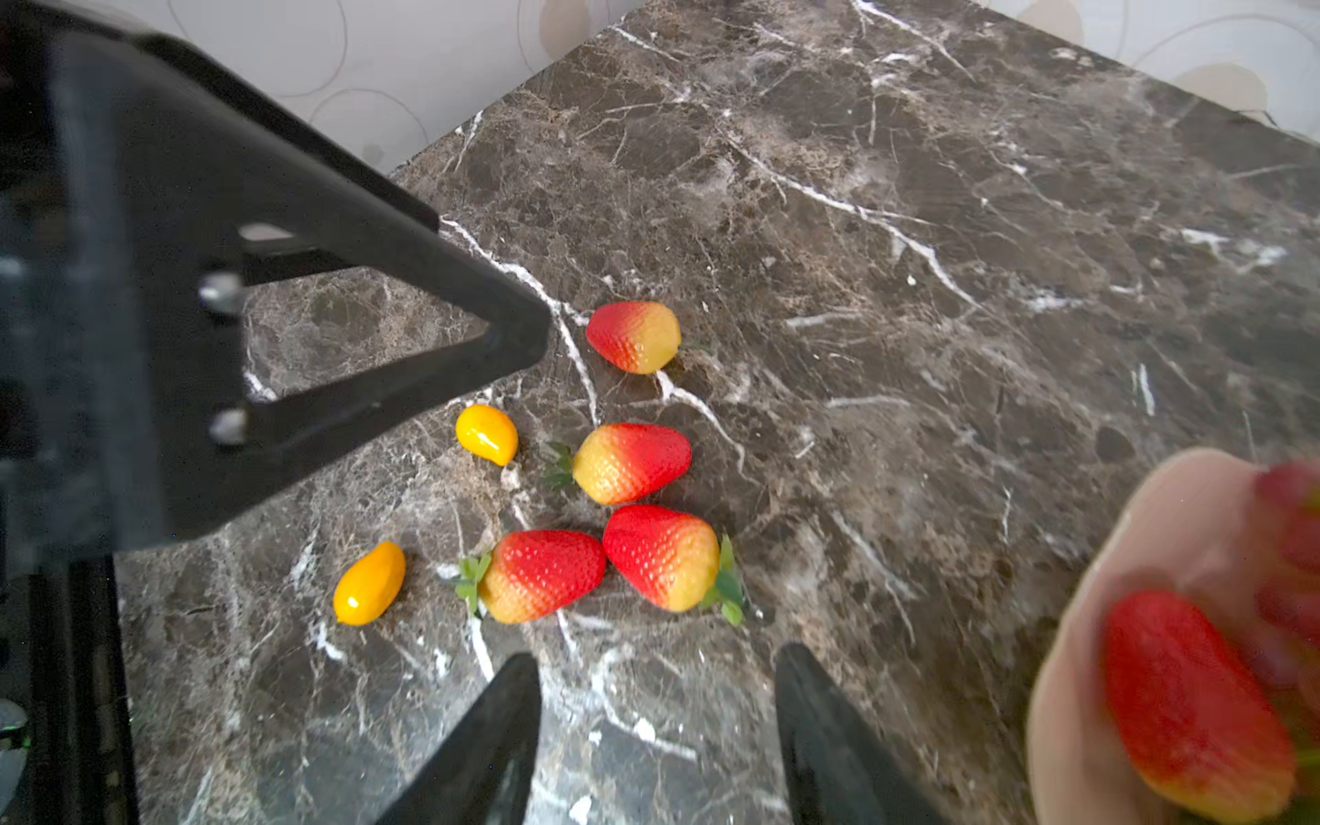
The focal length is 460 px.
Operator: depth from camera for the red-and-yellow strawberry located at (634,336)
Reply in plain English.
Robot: Roughly 253 millimeters.
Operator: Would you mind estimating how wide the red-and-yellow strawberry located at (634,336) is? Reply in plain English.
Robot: That'd be about 38 millimeters.
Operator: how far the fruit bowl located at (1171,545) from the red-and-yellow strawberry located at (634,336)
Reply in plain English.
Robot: 228 millimeters or so.
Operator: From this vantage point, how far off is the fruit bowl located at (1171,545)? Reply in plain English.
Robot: Roughly 161 millimeters.
